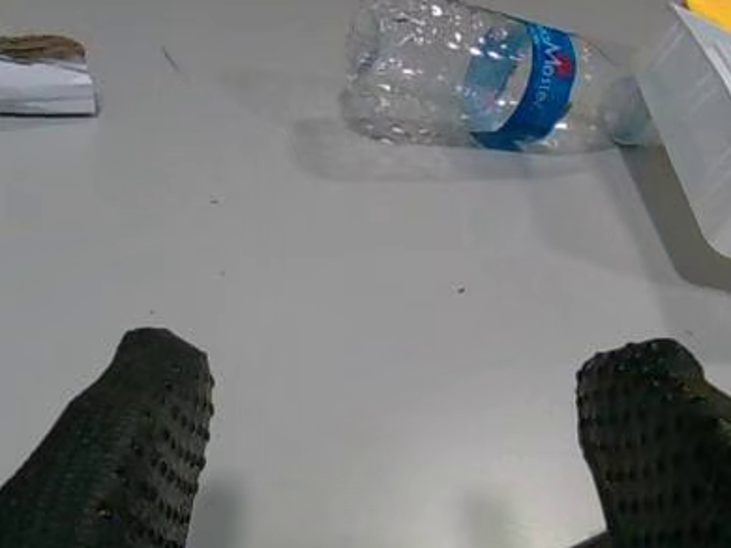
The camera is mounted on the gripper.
The estimated depth of the blue label from the camera is thirty-one centimetres.
The physical width of the plastic bottle comes out to five centimetres.
The distance from the plastic bottle at pixel (447, 70) to the blue label at pixel (542, 106) is four centimetres.
From where the picture was taken, the plastic bottle is about thirty centimetres away.
